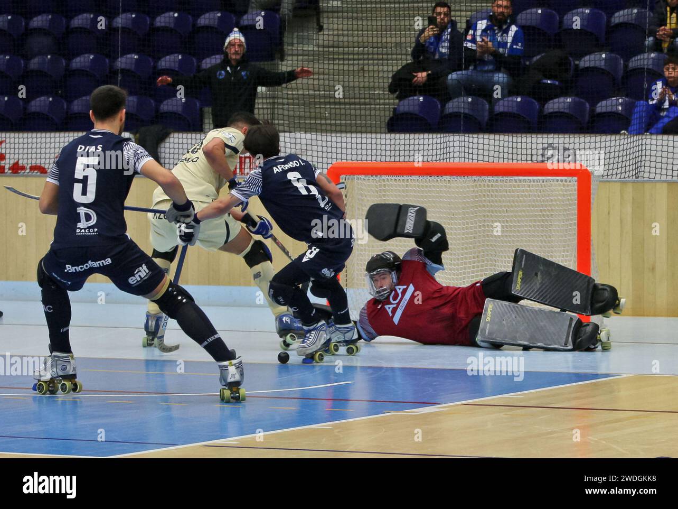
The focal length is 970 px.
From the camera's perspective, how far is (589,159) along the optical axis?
9.48m

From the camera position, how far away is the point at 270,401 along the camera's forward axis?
5.10 m

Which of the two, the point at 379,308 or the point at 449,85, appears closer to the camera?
the point at 379,308

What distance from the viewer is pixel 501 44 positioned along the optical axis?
10.4m

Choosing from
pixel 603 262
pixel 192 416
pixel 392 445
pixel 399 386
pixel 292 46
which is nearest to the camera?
pixel 392 445

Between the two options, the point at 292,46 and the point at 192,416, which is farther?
the point at 292,46

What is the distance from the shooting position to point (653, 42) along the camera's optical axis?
10100 mm

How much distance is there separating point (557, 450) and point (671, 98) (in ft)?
21.8

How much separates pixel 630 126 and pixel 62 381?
21.5 ft

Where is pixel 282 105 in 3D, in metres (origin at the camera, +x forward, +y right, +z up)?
(11.23, -0.66, 1.72)

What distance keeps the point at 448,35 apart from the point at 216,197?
14.0 ft

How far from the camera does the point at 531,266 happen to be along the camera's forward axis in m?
7.02

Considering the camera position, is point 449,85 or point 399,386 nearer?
point 399,386

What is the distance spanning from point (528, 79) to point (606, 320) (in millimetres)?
2869

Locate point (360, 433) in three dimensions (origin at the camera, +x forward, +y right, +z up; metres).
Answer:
(4.26, 0.09, -0.78)

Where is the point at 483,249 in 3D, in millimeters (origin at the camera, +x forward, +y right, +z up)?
(9077, 1350, 44)

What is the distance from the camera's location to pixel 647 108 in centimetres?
957

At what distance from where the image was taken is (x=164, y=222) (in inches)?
283

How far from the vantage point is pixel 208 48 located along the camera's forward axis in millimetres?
12063

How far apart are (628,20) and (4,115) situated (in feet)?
24.4

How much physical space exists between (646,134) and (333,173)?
3.29 meters

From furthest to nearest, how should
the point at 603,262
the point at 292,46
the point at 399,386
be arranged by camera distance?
the point at 292,46, the point at 603,262, the point at 399,386

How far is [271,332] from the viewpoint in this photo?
8.23m
